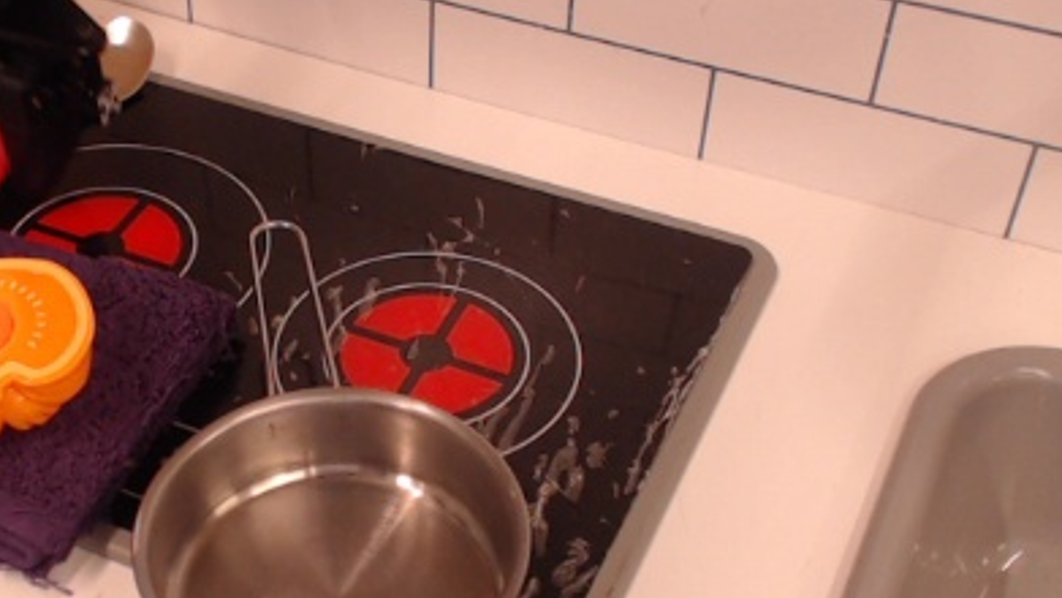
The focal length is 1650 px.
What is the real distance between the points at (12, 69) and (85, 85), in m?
0.023
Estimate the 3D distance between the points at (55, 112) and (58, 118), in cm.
0.3
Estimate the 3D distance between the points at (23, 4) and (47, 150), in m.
0.046
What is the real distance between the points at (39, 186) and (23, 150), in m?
0.015
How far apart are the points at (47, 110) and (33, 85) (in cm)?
1.2
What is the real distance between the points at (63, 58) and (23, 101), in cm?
1.8
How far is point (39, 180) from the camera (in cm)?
52.2
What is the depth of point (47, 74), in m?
0.493
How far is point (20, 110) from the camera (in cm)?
49.8
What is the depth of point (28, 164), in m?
0.518
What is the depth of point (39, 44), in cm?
49.5
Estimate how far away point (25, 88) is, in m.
0.490
